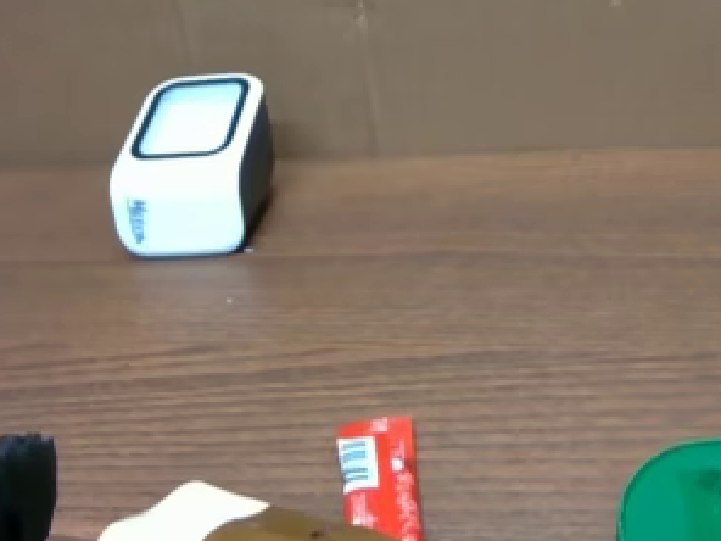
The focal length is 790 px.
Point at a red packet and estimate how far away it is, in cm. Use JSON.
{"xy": [378, 459], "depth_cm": 33.8}
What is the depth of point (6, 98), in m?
0.70
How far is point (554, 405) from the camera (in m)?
0.36
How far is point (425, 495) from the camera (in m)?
0.32
